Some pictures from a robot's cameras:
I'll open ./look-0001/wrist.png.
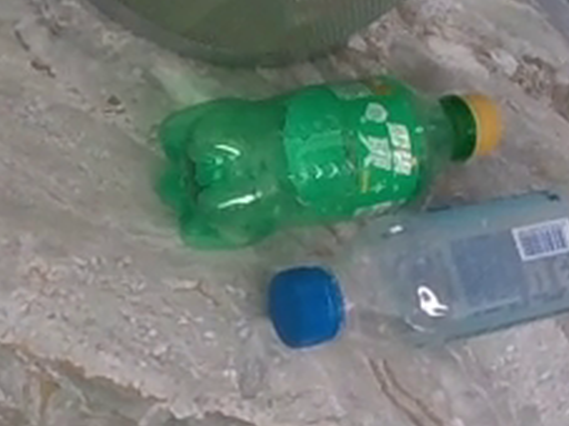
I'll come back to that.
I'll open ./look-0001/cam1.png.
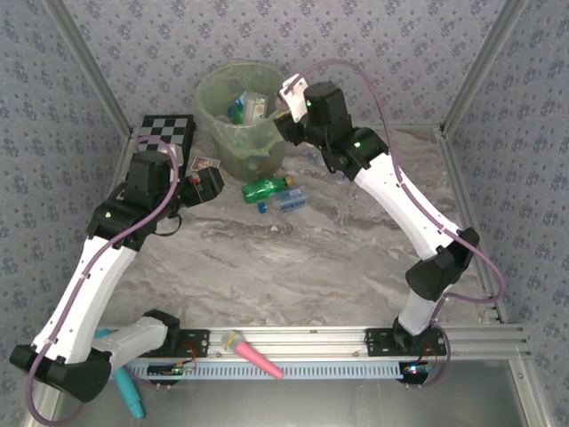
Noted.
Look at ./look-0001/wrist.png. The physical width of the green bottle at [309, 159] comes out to 56 millimeters.
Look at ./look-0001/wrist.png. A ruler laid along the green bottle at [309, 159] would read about 161 millimeters.
